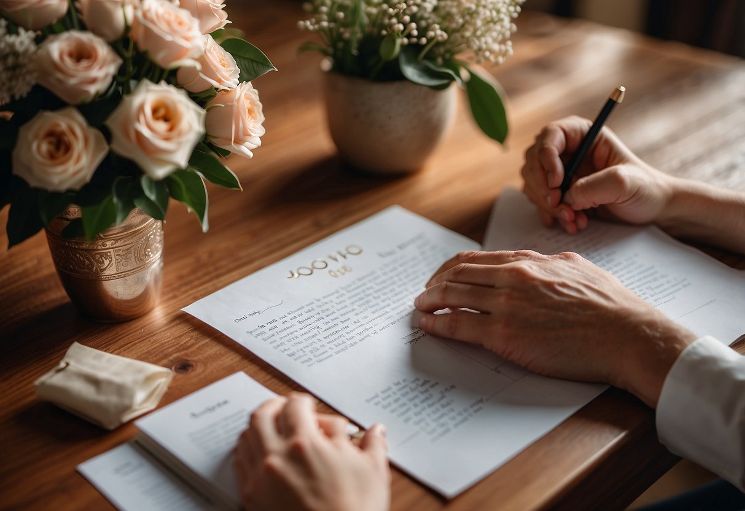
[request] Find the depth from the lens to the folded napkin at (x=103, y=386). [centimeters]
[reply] 72.3
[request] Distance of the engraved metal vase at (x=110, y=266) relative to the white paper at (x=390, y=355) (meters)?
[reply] 0.212
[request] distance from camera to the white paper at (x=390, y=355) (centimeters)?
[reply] 78.1
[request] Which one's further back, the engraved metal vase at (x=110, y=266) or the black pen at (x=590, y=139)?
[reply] black pen
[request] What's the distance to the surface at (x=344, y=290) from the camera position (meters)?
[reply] 0.854
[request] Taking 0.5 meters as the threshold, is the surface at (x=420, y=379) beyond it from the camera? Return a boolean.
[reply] True
